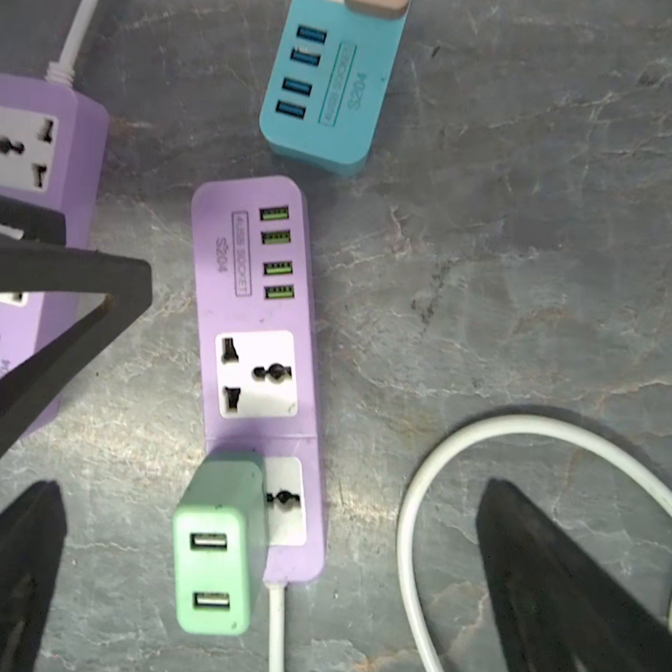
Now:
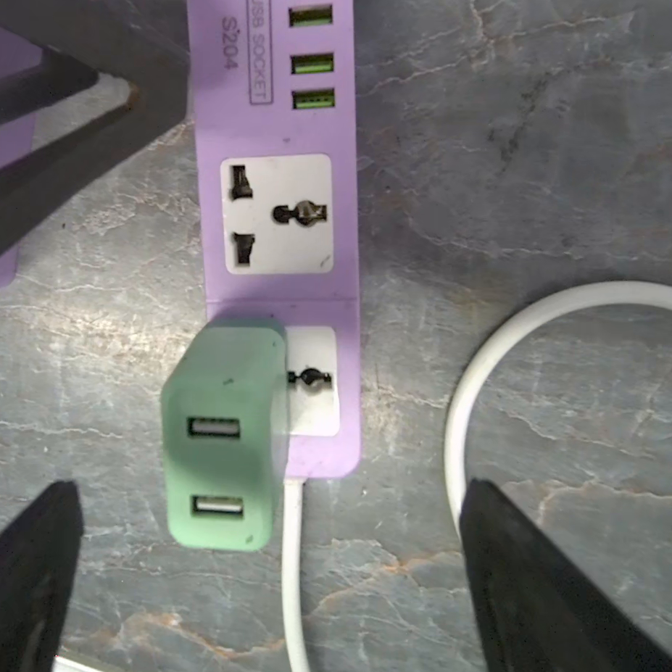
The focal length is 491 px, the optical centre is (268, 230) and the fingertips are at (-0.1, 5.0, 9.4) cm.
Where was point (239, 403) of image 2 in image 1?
[227, 521]
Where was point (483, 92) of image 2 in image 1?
[405, 274]
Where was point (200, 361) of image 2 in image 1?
[198, 488]
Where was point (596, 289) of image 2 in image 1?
[501, 421]
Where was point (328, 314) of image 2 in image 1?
[296, 448]
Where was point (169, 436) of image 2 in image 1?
[176, 549]
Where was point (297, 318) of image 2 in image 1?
[272, 451]
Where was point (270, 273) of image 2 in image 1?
[252, 417]
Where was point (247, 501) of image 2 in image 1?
[233, 595]
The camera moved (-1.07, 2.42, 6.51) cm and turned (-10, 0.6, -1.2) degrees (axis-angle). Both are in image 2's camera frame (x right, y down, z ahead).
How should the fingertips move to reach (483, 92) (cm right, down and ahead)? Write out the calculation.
Same point in image 1: (405, 274)
Lens distortion: small, but non-square pixels can throw off triangulation
Depth ~ 16.6 cm
Right of the camera ~ 7.3 cm
Down from the camera ~ -4.4 cm
From the fingertips = (right, down, depth) - fingertips = (7.3, -4.4, 16.6) - (-0.1, 5.0, 9.4) = (7.4, -9.4, 7.2) cm
If I closed now, would that point be between the fingertips? no
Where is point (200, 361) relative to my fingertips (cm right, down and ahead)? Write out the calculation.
Same point in image 1: (198, 488)
Lens distortion: small, but non-square pixels can throw off triangulation
Depth ~ 12.0 cm
Right of the camera ~ -1.7 cm
Down from the camera ~ 3.0 cm
From the fingertips = (right, down, depth) - fingertips = (-1.7, 3.0, 12.0) - (-0.1, 5.0, 9.4) = (-1.6, -2.0, 2.6) cm
If I closed now, would that point be between the fingertips? no
